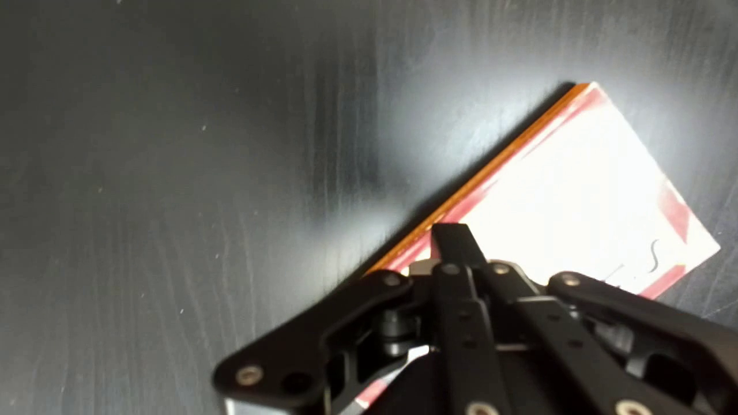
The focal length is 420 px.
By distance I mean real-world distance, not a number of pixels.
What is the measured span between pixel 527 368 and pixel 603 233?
0.493 ft

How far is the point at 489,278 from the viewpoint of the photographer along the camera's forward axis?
0.405 ft

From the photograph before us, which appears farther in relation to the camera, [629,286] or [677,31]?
[629,286]

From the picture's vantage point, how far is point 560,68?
0.625 ft

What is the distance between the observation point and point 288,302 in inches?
8.26

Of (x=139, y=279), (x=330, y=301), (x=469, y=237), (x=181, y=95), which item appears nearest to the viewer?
(x=330, y=301)

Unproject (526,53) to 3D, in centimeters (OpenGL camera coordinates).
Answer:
(6.9, 6.9, -18.8)

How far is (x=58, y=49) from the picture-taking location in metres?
0.17

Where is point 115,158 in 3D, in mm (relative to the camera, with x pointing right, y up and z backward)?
(-111, 22, -184)

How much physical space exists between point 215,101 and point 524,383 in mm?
159

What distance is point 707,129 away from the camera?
205 millimetres

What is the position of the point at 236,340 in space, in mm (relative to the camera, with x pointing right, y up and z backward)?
(-68, -67, -213)

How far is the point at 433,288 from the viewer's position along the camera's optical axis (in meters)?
0.12

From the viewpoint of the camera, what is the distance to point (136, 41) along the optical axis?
0.567ft

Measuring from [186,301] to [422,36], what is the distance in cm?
16.5

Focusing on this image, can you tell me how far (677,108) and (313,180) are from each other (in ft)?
0.57

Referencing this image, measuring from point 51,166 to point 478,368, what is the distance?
19.5 cm

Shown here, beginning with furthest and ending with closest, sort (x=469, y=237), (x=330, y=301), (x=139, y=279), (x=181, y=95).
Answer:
(x=139, y=279) > (x=181, y=95) > (x=469, y=237) > (x=330, y=301)

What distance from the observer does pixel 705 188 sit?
0.698ft

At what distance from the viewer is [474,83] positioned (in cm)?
18.9

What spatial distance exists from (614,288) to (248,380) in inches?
3.85

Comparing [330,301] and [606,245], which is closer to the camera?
[330,301]

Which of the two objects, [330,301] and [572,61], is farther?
[572,61]
